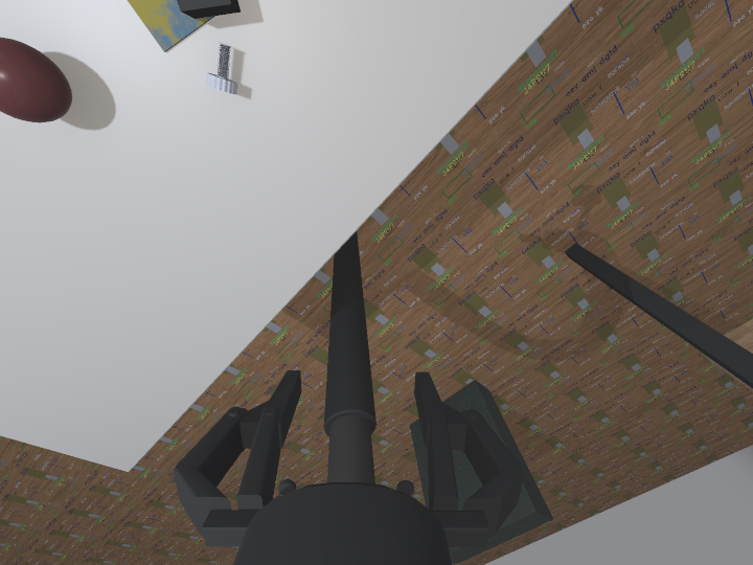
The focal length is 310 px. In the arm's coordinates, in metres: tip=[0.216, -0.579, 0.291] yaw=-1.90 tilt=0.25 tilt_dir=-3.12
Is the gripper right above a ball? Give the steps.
Ball: at (31, 84)
Spot straight below the gripper: (350, 229)
Gap right in the picture ≈ -0.237 m
Gap up in the picture ≈ 0.136 m
Picture right, in the arm's axes = (cos(yaw), sin(yaw)) = (cos(-1.90), sin(-1.90)) = (-0.323, -0.946)
Picture up, in the arm's axes = (-sin(yaw), cos(yaw)) = (0.946, -0.323)
Move = gap right * picture right + gap up * picture up = -0.237 * (-0.323, -0.946) + 0.136 * (0.946, -0.323) = (0.205, 0.180) m
Goal = tip + move = (0.216, -0.579) + (0.205, 0.180) = (0.421, -0.399) m
Distance to move = sqrt(0.205^2 + 0.180^2) = 0.273 m
Lined up (within 0.02 m)? 0.273 >= 0.02, so no
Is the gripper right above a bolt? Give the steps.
Bolt: at (223, 73)
Spot straight below the gripper: (350, 229)
Gap right in the picture ≈ -0.105 m
Gap up in the picture ≈ 0.148 m
Picture right, in the arm's axes = (cos(yaw), sin(yaw)) = (cos(-1.90), sin(-1.90)) = (-0.323, -0.946)
Picture up, in the arm's axes = (-sin(yaw), cos(yaw)) = (0.946, -0.323)
Move = gap right * picture right + gap up * picture up = -0.105 * (-0.323, -0.946) + 0.148 * (0.946, -0.323) = (0.174, 0.052) m
Goal = tip + move = (0.216, -0.579) + (0.174, 0.052) = (0.390, -0.527) m
Distance to move = sqrt(0.174^2 + 0.052^2) = 0.182 m
Lined up (within 0.02 m)? 0.182 >= 0.02, so no
